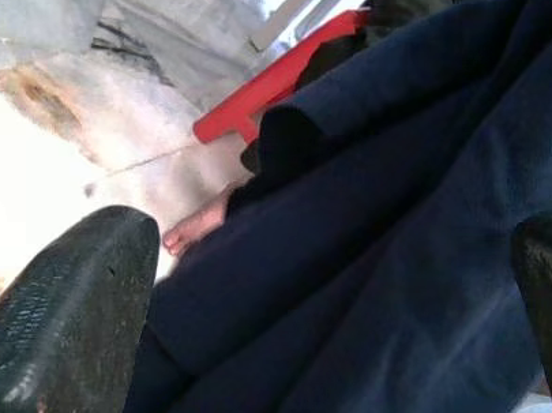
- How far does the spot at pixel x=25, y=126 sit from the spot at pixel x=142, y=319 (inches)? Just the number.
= 36.8
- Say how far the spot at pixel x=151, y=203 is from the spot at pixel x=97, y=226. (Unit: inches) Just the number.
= 37.6
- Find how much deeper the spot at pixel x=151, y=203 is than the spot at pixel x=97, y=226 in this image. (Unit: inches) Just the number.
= 36.8
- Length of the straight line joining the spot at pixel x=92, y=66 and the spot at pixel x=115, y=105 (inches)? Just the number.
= 3.7
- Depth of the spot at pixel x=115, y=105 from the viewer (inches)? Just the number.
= 42.3
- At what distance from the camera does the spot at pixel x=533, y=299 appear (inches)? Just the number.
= 3.5
